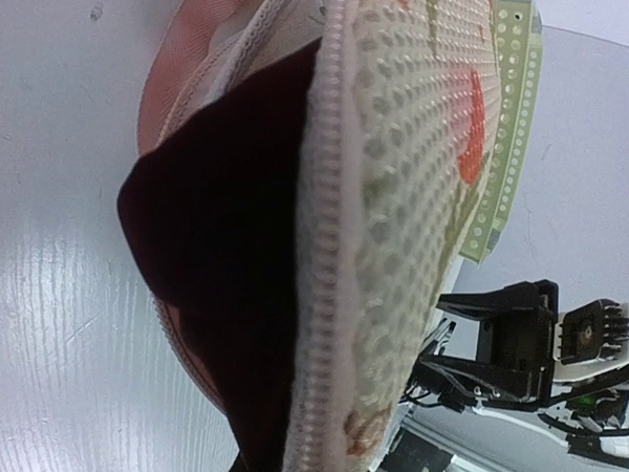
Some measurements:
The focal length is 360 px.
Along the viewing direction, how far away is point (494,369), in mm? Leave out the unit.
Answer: 213
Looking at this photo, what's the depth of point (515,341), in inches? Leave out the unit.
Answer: 9.1
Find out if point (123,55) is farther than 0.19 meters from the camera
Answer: No
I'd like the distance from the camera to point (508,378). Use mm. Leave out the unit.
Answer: 209
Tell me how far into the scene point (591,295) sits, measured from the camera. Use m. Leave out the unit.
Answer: 0.606
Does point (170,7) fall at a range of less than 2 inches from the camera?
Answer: No
